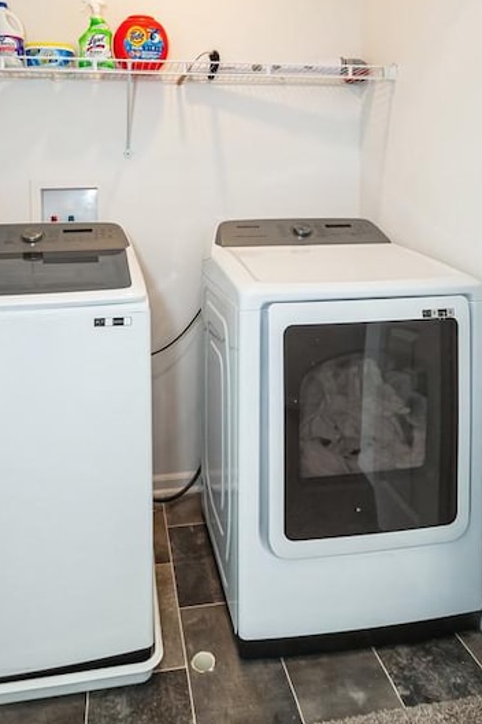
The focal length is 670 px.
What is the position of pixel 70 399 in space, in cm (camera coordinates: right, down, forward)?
(-41, 9, 161)

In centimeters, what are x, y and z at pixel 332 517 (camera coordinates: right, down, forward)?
(24, 40, 184)

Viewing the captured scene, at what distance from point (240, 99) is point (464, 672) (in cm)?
204

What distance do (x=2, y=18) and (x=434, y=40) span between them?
141cm

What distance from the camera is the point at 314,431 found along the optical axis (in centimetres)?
183

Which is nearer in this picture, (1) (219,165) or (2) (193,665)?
(2) (193,665)

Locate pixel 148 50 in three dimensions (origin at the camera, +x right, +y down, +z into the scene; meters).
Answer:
(-0.32, -1.08, 2.21)

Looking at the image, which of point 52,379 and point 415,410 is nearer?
point 52,379

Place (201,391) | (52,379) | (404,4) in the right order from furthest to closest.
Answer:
(201,391) > (404,4) > (52,379)

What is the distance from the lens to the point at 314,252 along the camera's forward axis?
2.19 meters

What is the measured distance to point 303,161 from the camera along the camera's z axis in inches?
105

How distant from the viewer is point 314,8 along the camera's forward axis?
2.58 m

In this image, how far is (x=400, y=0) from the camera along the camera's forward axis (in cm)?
227

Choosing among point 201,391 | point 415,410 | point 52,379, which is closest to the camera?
point 52,379

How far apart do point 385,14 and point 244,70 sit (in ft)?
1.83

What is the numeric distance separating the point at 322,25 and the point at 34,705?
2.50 metres

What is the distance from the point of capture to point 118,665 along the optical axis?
1.79 m

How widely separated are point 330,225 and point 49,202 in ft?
3.47

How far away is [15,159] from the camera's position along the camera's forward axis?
2388 millimetres

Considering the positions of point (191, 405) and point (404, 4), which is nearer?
point (404, 4)

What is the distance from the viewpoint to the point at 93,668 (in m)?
1.77

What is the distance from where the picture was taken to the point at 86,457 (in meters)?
1.65

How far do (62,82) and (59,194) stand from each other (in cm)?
41
